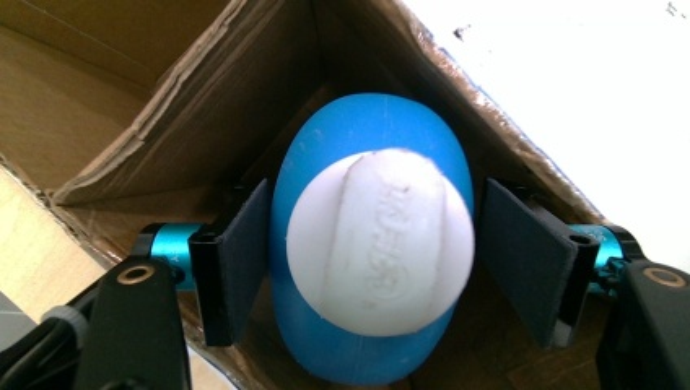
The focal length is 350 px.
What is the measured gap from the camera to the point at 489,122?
0.280 ft

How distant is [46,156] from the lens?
101 mm

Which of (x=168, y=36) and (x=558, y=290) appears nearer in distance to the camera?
(x=558, y=290)

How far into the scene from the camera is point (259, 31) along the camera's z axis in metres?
0.10

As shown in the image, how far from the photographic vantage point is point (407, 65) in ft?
0.30

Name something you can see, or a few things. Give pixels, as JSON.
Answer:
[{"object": "white cap", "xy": [379, 241]}]

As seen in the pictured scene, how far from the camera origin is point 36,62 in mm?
144

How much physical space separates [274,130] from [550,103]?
19.1cm

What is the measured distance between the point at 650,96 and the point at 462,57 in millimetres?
132

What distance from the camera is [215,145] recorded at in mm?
150

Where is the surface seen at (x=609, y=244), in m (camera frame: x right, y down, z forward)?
(0.057, 0.011, 0.074)

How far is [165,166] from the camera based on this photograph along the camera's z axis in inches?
4.80

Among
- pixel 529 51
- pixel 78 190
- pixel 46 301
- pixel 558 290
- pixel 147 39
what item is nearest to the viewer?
pixel 558 290

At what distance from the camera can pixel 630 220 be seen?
0.809 ft

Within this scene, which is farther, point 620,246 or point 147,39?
point 147,39

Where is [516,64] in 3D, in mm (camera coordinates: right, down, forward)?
(121, -90, 243)

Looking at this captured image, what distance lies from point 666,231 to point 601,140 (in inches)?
3.13

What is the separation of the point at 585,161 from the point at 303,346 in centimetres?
24.5
